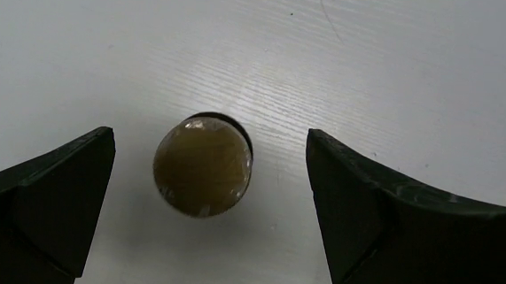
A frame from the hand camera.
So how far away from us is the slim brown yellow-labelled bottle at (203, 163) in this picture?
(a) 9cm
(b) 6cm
a
